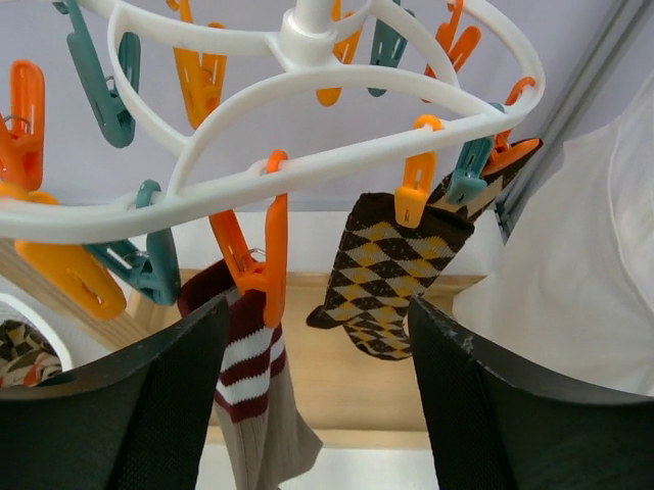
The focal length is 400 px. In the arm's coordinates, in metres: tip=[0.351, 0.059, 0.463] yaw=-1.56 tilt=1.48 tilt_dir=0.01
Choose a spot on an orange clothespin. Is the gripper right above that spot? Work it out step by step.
Orange clothespin: at (262, 276)
Where the gripper would land: (320, 460)
Gap right in the picture ≈ -0.024 m
Gap up in the picture ≈ 0.017 m
Picture right, in the arm's axes = (cos(yaw), sin(yaw)) = (cos(-1.56), sin(-1.56)) = (0.011, -1.000)
Picture up, in the arm's axes = (-sin(yaw), cos(yaw)) = (1.000, 0.011)
Move = gap right × picture right + gap up × picture up = -0.024 × (0.011, -1.000) + 0.017 × (1.000, 0.011) = (0.017, 0.024) m
Target = tip + move = (0.351, 0.059) + (0.017, 0.024) = (0.368, 0.083) m
Length of the move = √(0.017² + 0.024²) = 0.029 m
Lined up (within 0.02 m)? 0.029 ≥ 0.02, so no
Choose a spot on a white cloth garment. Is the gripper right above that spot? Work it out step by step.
White cloth garment: at (566, 301)
Where the gripper would land: (320, 460)
Gap right in the picture ≈ 0.213 m
Gap up in the picture ≈ 0.089 m
Picture right, in the arm's axes = (cos(yaw), sin(yaw)) = (cos(-1.56), sin(-1.56)) = (0.011, -1.000)
Picture up, in the arm's axes = (-sin(yaw), cos(yaw)) = (1.000, 0.011)
Move = gap right × picture right + gap up × picture up = 0.213 × (0.011, -1.000) + 0.089 × (1.000, 0.011) = (0.091, -0.212) m
Target = tip + move = (0.351, 0.059) + (0.091, -0.212) = (0.442, -0.153) m
Length of the move = √(0.091² + (-0.212)²) = 0.231 m
Lined up (within 0.02 m)? 0.231 ≥ 0.02, so no
